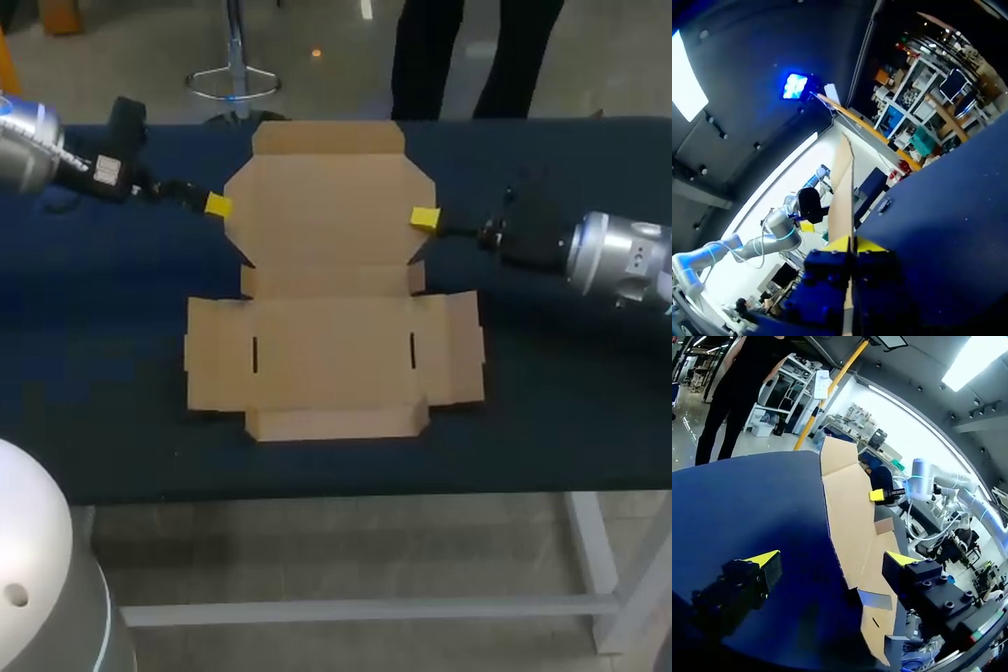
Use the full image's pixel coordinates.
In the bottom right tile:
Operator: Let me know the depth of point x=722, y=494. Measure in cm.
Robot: about 25.5 centimetres
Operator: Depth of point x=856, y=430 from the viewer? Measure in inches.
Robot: about 171.6 inches
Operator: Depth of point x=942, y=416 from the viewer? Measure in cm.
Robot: about 306.0 centimetres
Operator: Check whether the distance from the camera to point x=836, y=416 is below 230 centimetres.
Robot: no
